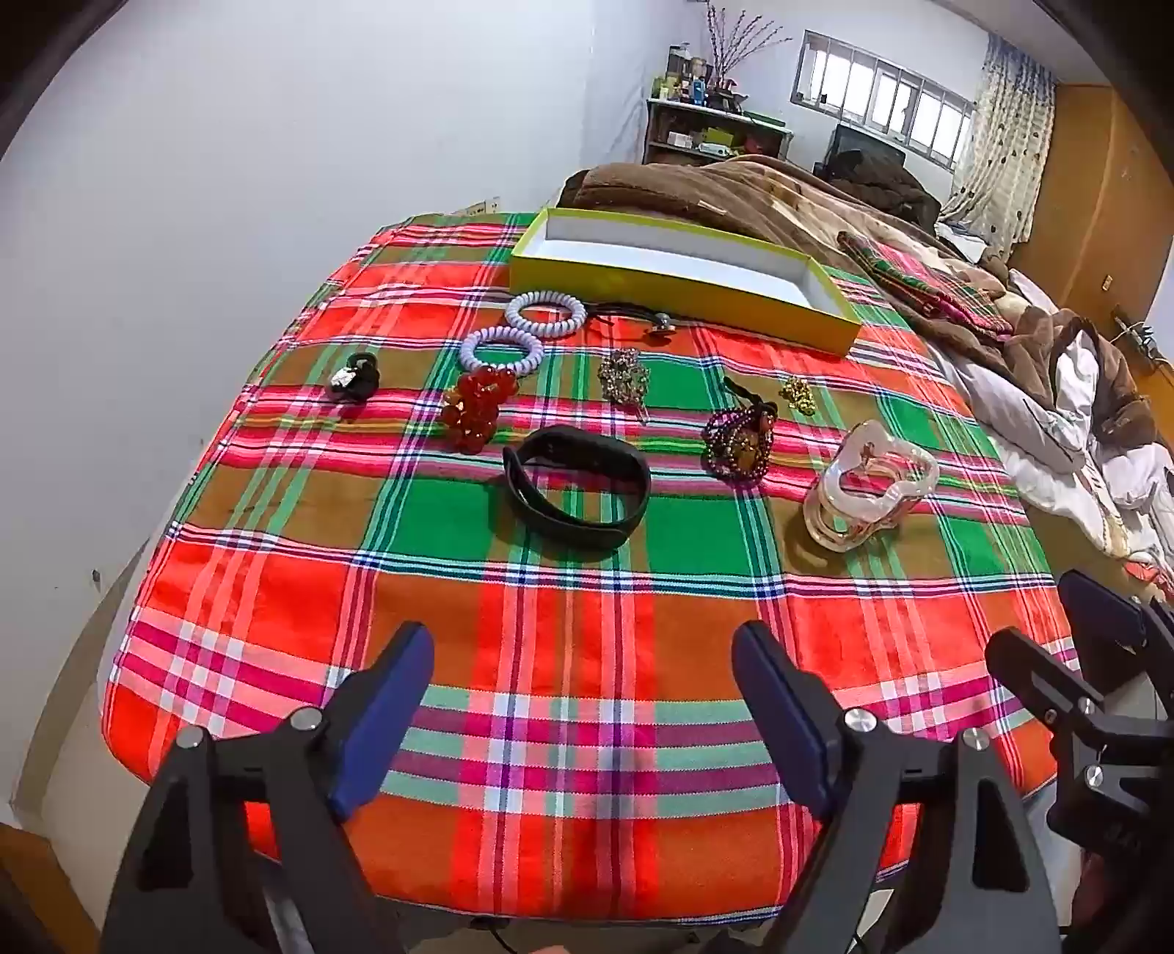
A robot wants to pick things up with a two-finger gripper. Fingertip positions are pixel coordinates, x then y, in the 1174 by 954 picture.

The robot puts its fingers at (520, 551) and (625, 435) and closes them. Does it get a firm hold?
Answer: Yes

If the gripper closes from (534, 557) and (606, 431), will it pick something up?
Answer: Yes

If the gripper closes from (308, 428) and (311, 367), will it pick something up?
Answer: No

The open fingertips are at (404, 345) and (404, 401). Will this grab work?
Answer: No

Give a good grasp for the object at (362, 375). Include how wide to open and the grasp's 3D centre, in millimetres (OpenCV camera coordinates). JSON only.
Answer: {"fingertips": [[324, 387], [395, 379]], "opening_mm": 46, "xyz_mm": [-128, -70, 233]}

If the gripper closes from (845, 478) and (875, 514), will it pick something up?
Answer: No

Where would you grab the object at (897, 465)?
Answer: [[830, 447], [902, 544]]

